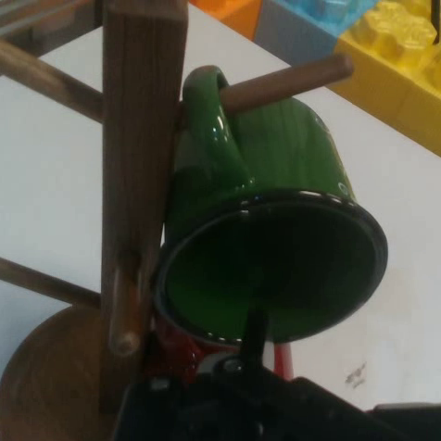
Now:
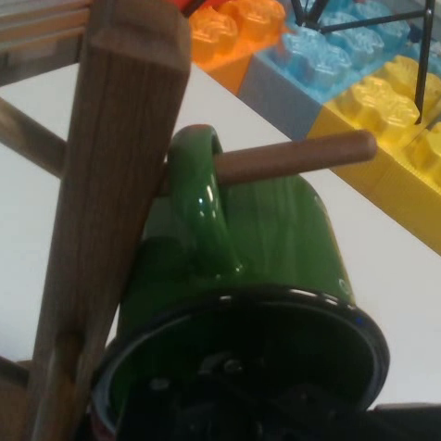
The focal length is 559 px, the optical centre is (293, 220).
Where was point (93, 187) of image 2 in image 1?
[127, 127]
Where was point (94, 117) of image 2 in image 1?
[120, 69]
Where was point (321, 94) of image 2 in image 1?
[336, 26]
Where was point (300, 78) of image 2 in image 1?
[312, 12]
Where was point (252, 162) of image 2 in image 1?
[252, 92]
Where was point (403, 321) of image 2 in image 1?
[430, 235]
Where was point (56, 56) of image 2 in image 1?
[74, 26]
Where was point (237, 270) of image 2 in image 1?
[251, 181]
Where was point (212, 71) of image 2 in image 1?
[225, 18]
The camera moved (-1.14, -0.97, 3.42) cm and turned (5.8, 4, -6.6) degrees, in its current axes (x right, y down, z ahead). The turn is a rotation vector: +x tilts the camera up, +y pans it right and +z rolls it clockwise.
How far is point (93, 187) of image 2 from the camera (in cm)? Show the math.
In image 1: (127, 127)
Lens distortion: small
Without the rotation = (127, 127) rotated by (-5.8, -4, 6.6) degrees = (95, 162)
Parallax in y = 162 - 187 = -25 px
Pixels from centre = 162 - 220 = -58 px
Depth = (focal length · move down - pixels from centre · move ahead) / parallax = (559 · (-0.97) - (-58) · 3.42) / (-25) = (-542.23 - (-198.36)) / (-25) = -343.87 / (-25) = 13.8 cm
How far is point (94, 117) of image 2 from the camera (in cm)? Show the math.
In image 1: (120, 69)
Lens distortion: small
Without the rotation = (120, 69) rotated by (-5.8, -4, 6.6) degrees = (96, 105)
Parallax in y = 105 - 117 = -12 px
Pixels from centre = 105 - 220 = -115 px
Depth = (focal length · move down - pixels from centre · move ahead) / parallax = (559 · (-0.97) - (-115) · 3.42) / (-12) = (-542.23 - (-393.3)) / (-12) = -148.93 / (-12) = 12.4 cm
